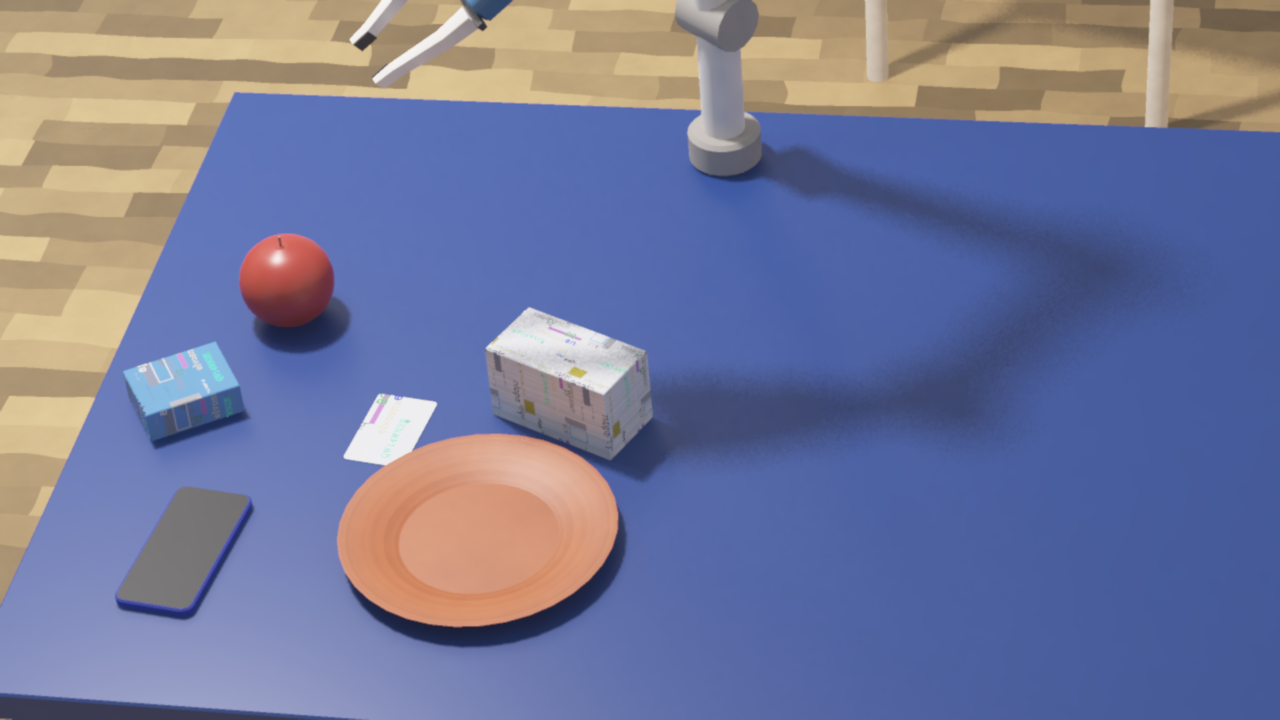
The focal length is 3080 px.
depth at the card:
2.6 meters.
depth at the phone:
2.5 meters.
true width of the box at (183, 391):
0.1 meters.
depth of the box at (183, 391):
2.6 meters.
